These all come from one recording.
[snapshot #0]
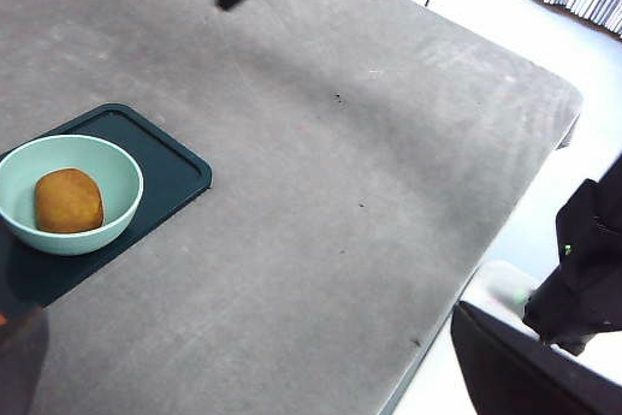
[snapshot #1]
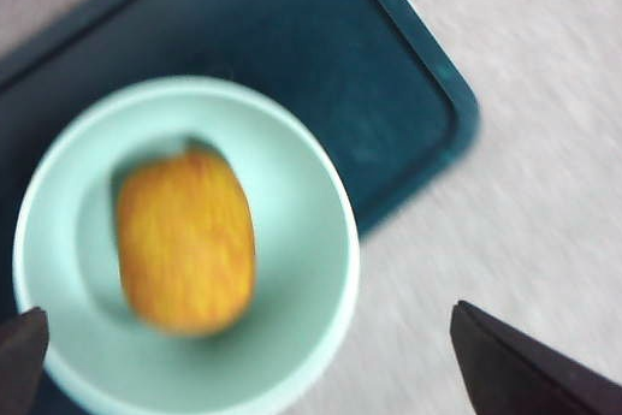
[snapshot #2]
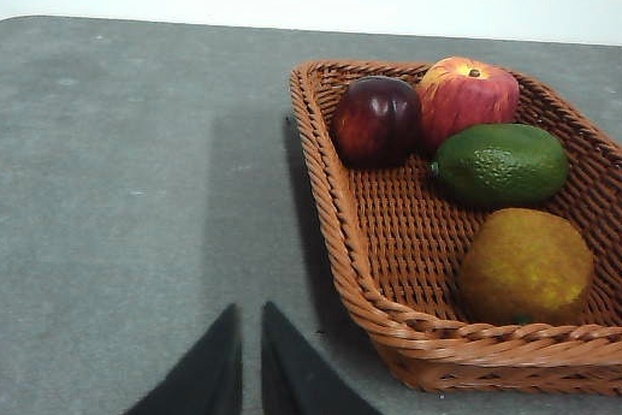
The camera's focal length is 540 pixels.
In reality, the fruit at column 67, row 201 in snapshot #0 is 6 cm wide.
